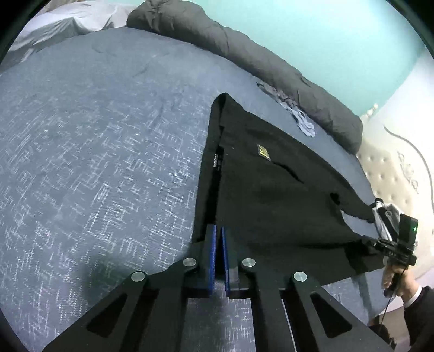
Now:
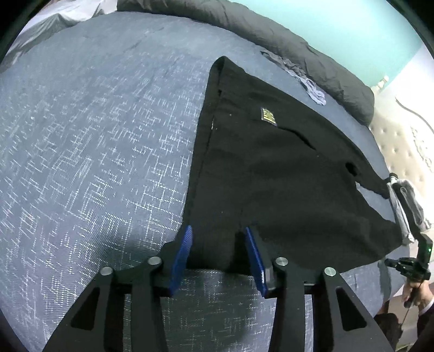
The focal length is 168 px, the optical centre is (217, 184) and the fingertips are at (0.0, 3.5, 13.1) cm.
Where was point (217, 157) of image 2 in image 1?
[219, 192]
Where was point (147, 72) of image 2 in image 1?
[156, 103]
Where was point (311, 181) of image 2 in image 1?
[299, 210]
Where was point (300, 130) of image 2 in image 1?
[290, 164]
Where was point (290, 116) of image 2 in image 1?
[281, 152]
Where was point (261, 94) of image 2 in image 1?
[257, 131]
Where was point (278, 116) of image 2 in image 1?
[271, 152]
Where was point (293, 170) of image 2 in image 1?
[283, 202]
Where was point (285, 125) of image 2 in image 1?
[277, 160]
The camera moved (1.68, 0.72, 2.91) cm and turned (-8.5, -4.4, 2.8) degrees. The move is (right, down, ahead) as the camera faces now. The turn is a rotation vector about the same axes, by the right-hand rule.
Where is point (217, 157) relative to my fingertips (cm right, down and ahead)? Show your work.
Match in image 1: (219, 192)
Lens distortion: small
With the camera's turn undone = (219, 192) rotated by (8.5, 4.4, -2.8) degrees = (232, 167)
Parallax in x = 232 − 217 = 15 px
Pixels from centre = 232 − 217 = 15 px
Depth = (focal length × move right − pixels from centre × move ahead) / parallax = (168 × 1.68 − 15 × 2.91) / 15 = (282.24 − 43.65) / 15 = 238.59 / 15 = 15.9 cm
Right of the camera = (x − centre x) × depth / focal length = (217 − 217) × 15.9 / 168 = 0.0 cm
Down from the camera = (y − centre y) × depth / focal length = (157 − 184) × 15.9 / 168 = -2.6 cm
From the fingertips = (right, down, depth) − fingertips = (0.0, -2.6, 15.9) − (0.0, 3.5, 13.1) = (0.0, -6.1, 2.8) cm
Would closing now pinch that exact spot? no
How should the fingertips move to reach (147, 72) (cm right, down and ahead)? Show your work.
Match in image 1: (156, 103)
Lens distortion: too large to triangulate
Depth ≈ 20.0 cm
Right of the camera ≈ -10.9 cm
Down from the camera ≈ -17.3 cm
From the fingertips = (right, down, depth) − fingertips = (-10.9, -17.3, 20.0) − (0.0, 3.5, 13.1) = (-10.9, -20.8, 6.9) cm
Would closing now pinch that exact spot? no
